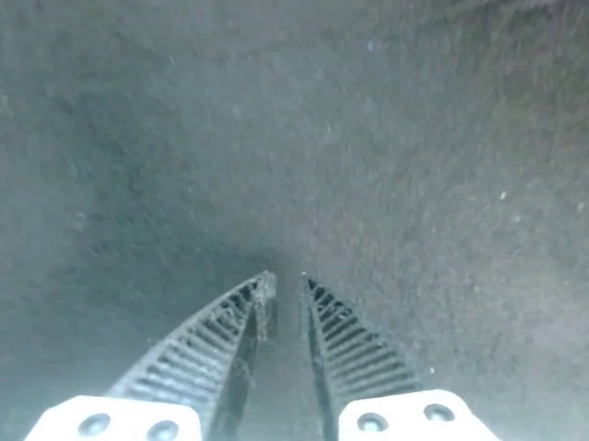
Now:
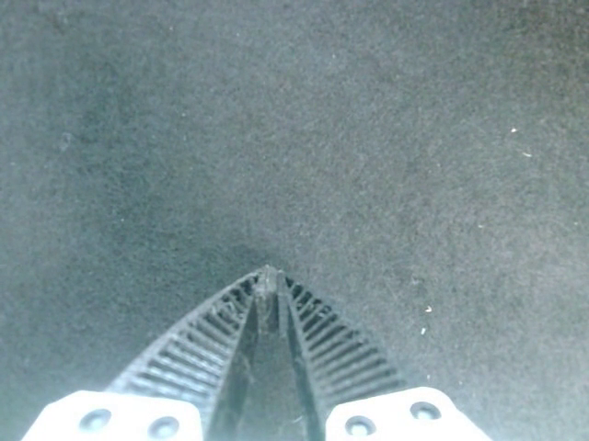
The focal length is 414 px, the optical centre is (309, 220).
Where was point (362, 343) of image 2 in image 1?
moved
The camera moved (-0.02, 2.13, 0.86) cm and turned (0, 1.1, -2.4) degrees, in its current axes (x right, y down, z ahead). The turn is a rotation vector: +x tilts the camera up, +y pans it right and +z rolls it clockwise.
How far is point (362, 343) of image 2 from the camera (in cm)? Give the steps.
In image 1: it moved, so can't triangulate
Estimated depth ~ 9.8 cm
